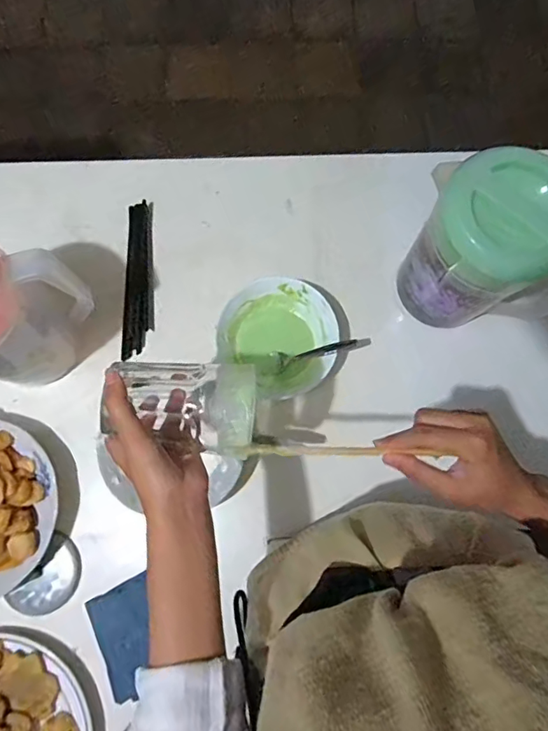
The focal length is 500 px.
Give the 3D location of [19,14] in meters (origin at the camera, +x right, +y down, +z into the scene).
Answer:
(-0.858, -1.191, 1.660)

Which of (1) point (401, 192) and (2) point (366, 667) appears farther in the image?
(1) point (401, 192)

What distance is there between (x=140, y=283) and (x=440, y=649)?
0.53 m

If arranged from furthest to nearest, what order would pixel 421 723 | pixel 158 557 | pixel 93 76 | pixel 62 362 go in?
1. pixel 93 76
2. pixel 62 362
3. pixel 158 557
4. pixel 421 723

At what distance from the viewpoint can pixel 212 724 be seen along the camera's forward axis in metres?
0.34

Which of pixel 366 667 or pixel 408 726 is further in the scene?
pixel 366 667

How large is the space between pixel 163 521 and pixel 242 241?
418mm

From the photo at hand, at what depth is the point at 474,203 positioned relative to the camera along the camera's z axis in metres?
0.43

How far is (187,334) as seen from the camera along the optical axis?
66.3 cm

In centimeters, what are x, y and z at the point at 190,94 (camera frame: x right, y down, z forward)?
(-27.2, -89.5, 161.6)

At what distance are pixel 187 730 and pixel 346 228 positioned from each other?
0.56 meters

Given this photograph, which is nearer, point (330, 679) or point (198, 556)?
point (330, 679)

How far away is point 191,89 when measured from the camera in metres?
1.64

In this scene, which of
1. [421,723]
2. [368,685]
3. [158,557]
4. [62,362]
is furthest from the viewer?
[62,362]

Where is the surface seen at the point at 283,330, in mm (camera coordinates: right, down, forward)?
(13, -46, 639)

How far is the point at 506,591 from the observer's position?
287 mm

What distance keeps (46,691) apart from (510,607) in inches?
20.26

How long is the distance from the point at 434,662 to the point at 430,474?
15.2 centimetres

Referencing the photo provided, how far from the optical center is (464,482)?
1.251ft

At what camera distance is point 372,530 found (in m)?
0.43

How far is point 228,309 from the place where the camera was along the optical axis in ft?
1.98

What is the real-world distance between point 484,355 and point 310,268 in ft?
0.84

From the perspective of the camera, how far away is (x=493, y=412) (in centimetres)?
62.0
